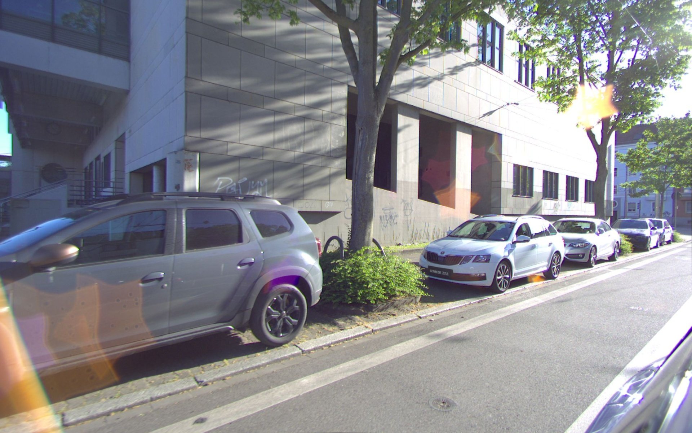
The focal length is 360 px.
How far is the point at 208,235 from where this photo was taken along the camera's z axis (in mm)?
3551

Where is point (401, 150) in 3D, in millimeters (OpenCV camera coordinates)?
(2227, -2207, 13246)

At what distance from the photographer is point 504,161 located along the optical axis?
713 inches

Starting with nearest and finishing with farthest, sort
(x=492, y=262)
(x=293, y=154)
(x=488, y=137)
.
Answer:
1. (x=492, y=262)
2. (x=293, y=154)
3. (x=488, y=137)

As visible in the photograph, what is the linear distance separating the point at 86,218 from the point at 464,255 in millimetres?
5988

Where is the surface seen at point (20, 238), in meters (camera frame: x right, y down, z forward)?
(-2.56, 0.20, 2.86)

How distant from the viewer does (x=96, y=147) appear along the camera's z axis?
21305mm

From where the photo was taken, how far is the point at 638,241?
16292 mm

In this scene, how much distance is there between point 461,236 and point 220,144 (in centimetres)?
603

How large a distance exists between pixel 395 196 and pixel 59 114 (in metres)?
17.6

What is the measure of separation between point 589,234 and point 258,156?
998 cm

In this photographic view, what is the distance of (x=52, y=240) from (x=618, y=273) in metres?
11.6

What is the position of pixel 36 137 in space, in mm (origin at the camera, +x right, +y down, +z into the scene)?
(-20172, -4785, 23703)

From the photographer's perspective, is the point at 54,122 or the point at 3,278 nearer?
the point at 3,278

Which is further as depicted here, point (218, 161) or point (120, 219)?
point (218, 161)

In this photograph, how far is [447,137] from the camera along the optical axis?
2083cm

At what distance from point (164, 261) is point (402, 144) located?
11131 mm

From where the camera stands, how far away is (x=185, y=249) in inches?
131

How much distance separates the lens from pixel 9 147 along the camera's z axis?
26818 millimetres

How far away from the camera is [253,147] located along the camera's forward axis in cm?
929

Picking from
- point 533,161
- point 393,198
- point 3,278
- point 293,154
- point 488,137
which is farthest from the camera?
point 533,161

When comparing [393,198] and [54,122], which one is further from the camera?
[54,122]

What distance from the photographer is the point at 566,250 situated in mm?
9139
